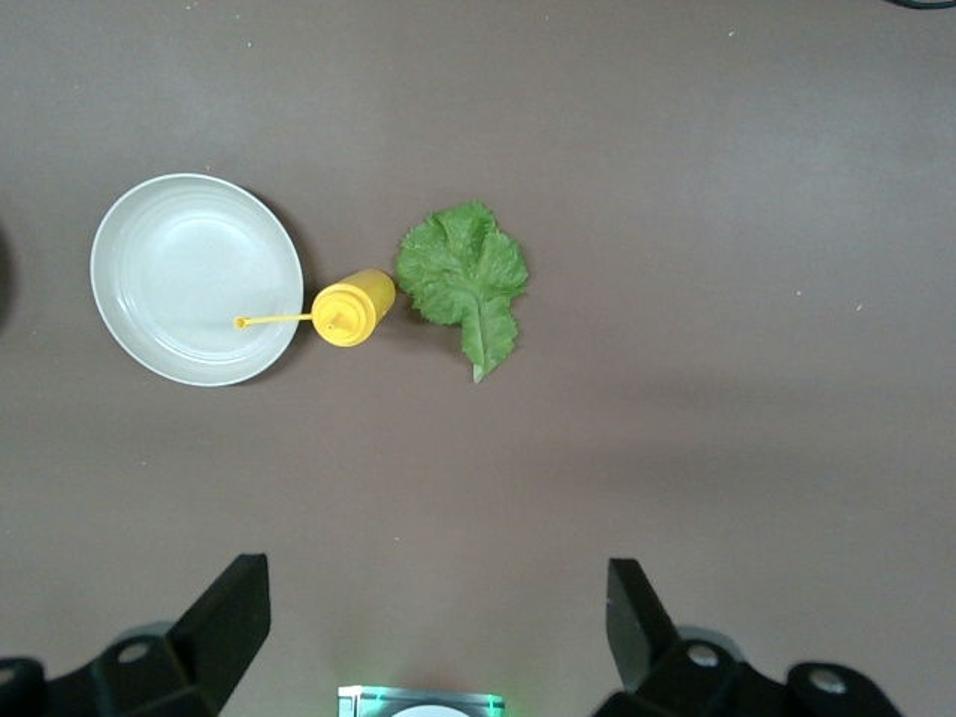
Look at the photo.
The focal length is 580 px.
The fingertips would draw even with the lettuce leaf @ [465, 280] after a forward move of 40.2cm.
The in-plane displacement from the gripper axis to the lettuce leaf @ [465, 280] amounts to 0.1cm to the left and 9.1cm up.
